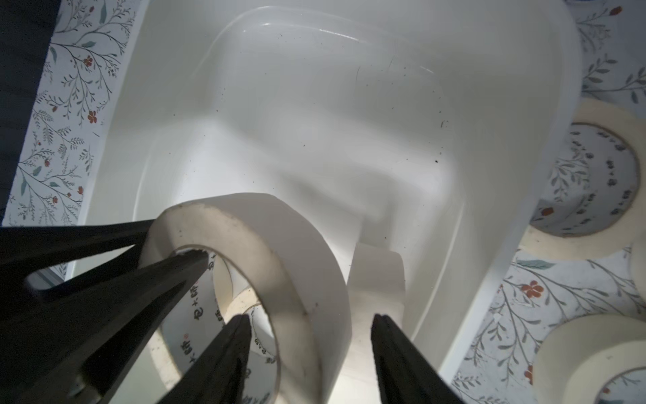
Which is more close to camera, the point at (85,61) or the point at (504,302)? The point at (504,302)
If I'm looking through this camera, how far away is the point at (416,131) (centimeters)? 22.9 cm
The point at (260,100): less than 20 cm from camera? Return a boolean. False
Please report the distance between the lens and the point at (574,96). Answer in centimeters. 13.1 cm
